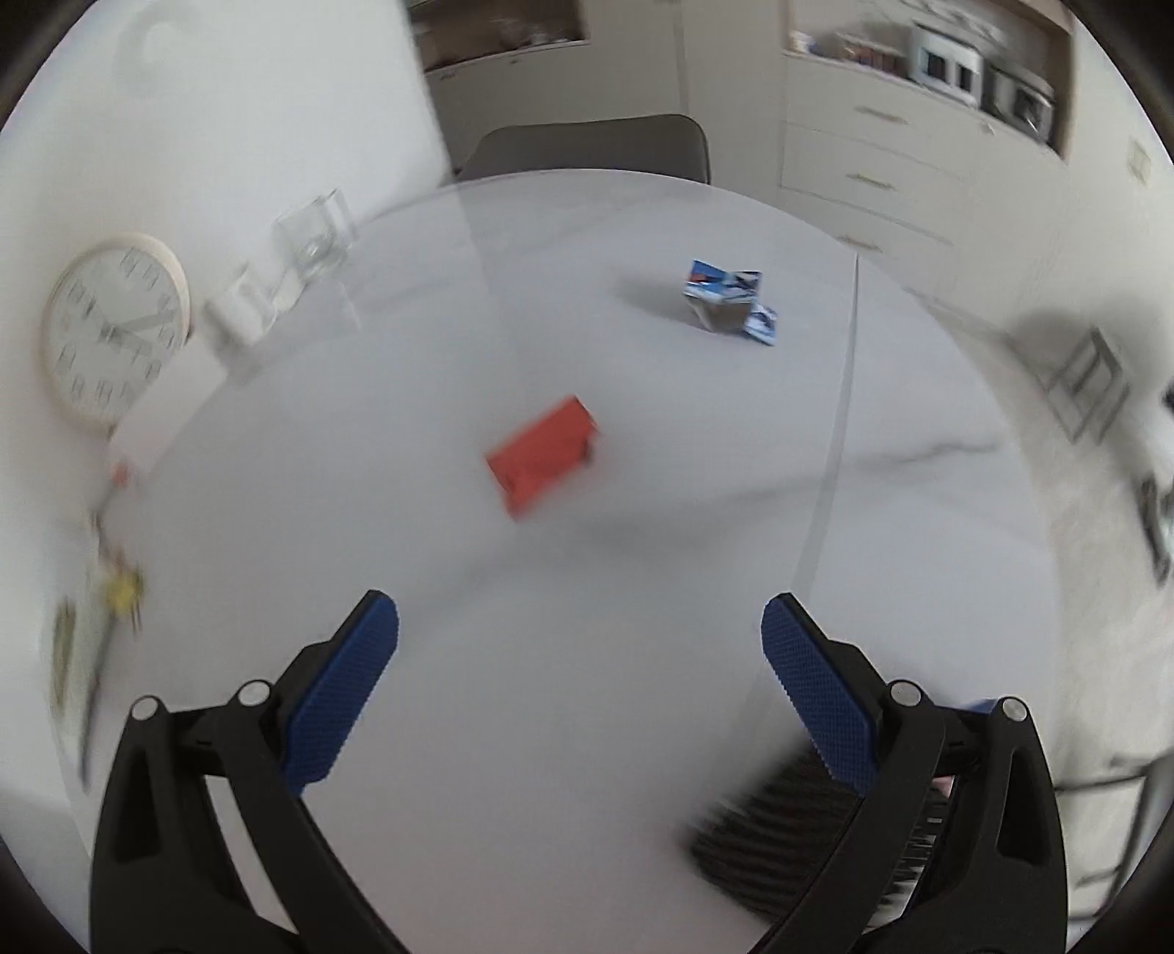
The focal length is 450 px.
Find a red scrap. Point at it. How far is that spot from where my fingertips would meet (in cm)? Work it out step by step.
Where the fingertips would meet: at (577, 595), depth: about 13.1 cm
Red scrap: at (544, 456), depth: about 27.9 cm
Ahead = object depth - fingertip depth = 27.9 - 13.1 = 14.8 cm
Right of the fingertips: about -2.1 cm
Down from the fingertips: about -4.8 cm
Distance = sqrt(ahead^2 + right^2 + down^2) = sqrt(14.8^2 + (-2.1)^2 + (-4.8)^2) = 15.7 cm
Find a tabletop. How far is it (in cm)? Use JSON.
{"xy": [661, 558], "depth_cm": 26.0}
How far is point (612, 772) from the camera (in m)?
0.197
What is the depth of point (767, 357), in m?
0.338
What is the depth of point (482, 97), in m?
1.606
